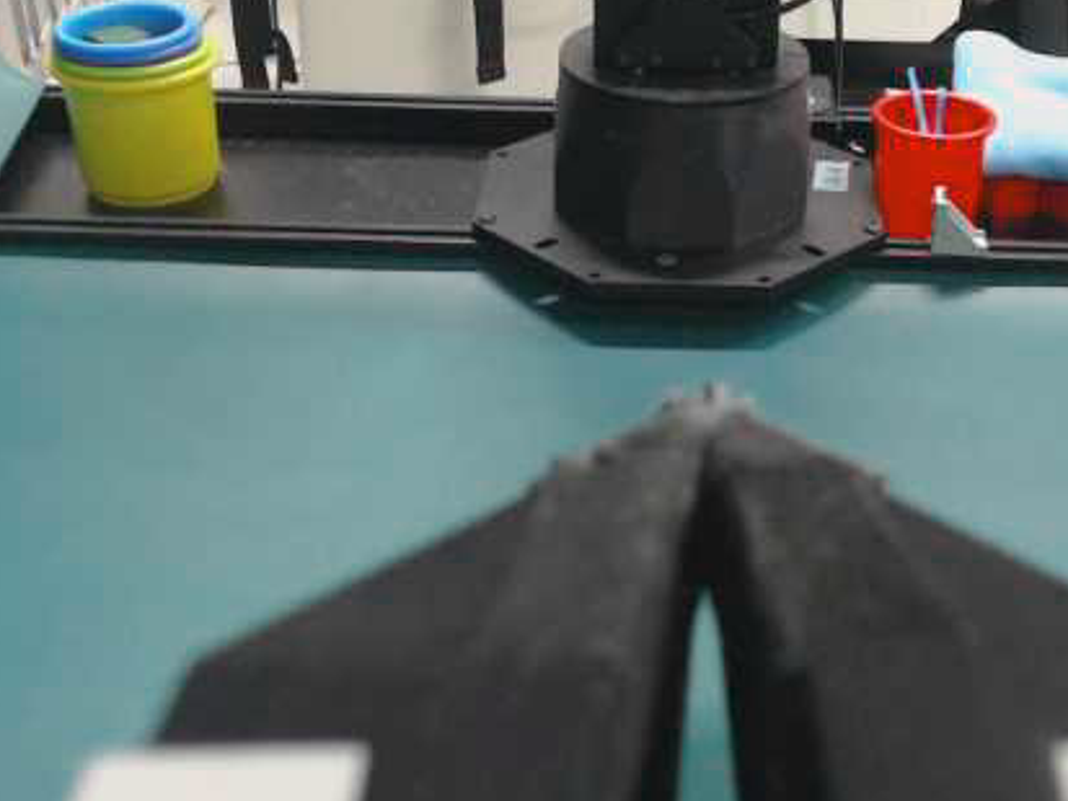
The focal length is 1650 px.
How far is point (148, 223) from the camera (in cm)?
90.3
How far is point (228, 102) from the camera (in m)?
1.042
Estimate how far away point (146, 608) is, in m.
0.621
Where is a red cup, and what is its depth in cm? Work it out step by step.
Location: (932, 164)
Opposite edges: (872, 162), (983, 162)
Size in the image = 983 - 872 = 111 px
Real size ~ 6.4 cm
Depth = focal length * real size / size in the image = 1650 * 6.4 / 111 = 95.1 cm
